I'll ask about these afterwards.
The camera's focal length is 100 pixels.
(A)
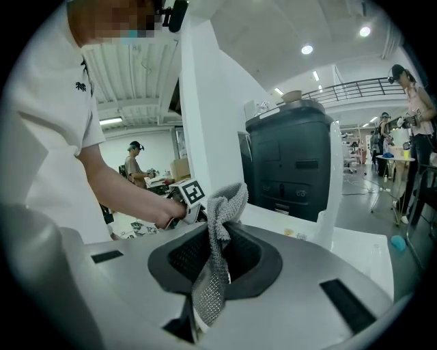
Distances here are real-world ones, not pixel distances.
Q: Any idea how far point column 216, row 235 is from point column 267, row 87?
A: 4.047 m
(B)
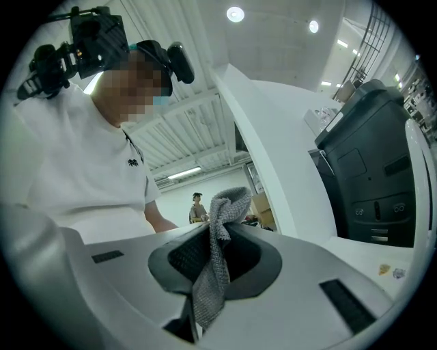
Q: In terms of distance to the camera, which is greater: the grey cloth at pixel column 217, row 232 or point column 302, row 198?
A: point column 302, row 198
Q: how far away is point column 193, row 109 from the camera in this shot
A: 1.718 m
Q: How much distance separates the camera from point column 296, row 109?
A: 1.568 m
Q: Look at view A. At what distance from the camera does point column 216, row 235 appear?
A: 0.087 m
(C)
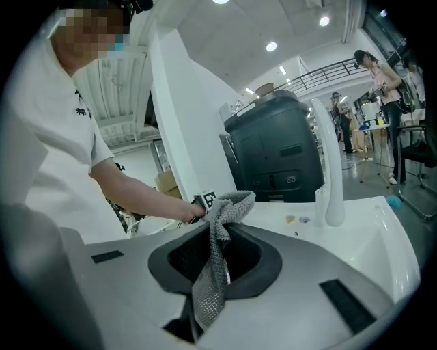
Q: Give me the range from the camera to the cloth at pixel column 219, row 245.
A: 0.086 m
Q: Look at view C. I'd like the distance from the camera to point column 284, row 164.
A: 0.526 m
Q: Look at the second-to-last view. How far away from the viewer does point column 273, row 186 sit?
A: 0.528 m
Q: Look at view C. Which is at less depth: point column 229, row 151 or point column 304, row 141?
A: point column 304, row 141
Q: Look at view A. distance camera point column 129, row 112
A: 2.062 m
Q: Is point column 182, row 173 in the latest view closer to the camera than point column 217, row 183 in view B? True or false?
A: true
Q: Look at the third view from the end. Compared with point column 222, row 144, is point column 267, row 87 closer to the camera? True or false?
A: false
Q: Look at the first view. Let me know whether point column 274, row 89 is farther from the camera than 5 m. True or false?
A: false
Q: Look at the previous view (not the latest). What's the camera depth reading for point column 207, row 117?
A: 1.989 m
